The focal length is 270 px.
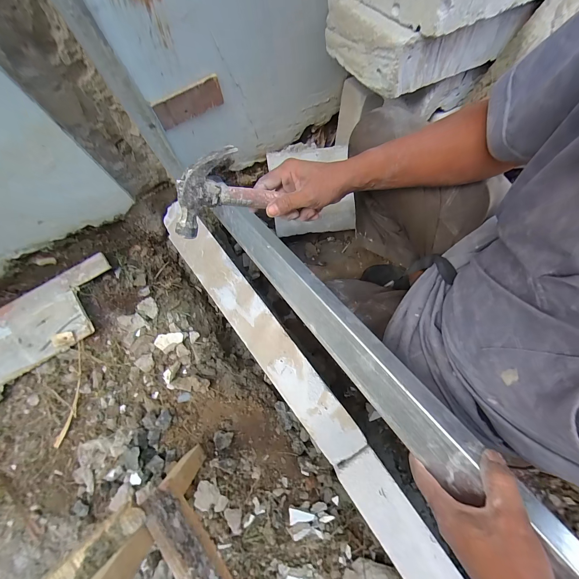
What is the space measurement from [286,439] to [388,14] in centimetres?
81.6

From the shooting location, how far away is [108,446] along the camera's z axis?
654 mm

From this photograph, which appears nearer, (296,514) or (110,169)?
(110,169)

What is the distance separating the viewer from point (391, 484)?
17.12 inches

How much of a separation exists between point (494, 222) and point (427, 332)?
184 millimetres

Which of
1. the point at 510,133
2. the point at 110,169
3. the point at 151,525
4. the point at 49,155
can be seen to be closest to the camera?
the point at 510,133

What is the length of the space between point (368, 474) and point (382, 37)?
2.133 feet

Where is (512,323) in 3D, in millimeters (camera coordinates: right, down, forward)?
(209, 32, 250)

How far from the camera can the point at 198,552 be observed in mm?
389

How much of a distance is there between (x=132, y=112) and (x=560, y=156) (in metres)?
0.521

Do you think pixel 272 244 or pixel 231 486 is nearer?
pixel 272 244

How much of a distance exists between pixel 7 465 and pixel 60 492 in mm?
153

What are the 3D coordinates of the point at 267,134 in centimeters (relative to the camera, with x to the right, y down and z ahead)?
(-5.1, -35.9, 61.6)

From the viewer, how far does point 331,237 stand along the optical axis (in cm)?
76.7

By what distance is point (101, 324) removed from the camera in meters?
0.724

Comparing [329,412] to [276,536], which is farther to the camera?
[276,536]

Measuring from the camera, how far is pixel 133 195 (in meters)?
0.596

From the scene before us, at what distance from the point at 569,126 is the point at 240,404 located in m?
0.725

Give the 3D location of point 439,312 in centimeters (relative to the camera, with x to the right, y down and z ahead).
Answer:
(22.5, 3.5, 40.1)

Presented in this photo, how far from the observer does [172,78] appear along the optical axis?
1.396ft

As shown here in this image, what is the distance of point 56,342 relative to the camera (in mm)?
666

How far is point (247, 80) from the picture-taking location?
0.491 meters

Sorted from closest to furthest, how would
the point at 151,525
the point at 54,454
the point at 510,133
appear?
the point at 510,133, the point at 151,525, the point at 54,454
